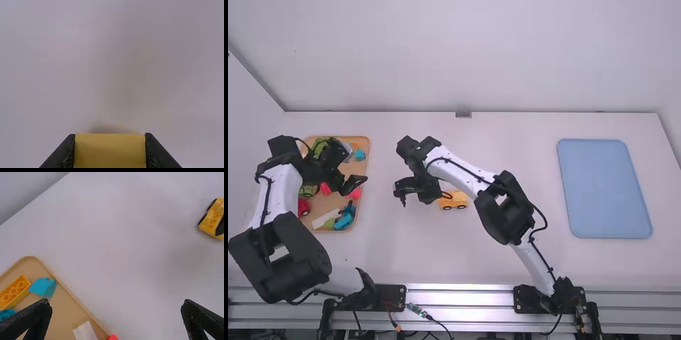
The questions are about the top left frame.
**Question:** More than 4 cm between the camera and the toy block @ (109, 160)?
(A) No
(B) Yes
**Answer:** B

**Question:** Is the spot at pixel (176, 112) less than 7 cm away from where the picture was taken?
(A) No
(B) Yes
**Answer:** A

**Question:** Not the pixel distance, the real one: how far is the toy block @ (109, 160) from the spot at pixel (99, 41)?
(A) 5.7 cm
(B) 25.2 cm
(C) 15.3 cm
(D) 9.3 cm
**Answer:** D

